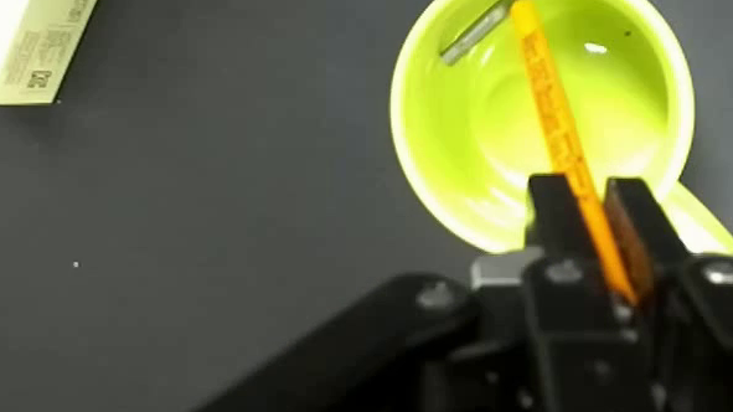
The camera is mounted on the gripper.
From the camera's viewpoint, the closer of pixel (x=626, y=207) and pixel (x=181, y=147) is pixel (x=626, y=207).
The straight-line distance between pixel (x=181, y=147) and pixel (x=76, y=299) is 9 centimetres.
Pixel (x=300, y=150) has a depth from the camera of 38 centimetres.
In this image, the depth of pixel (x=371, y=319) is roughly 12 centimetres.
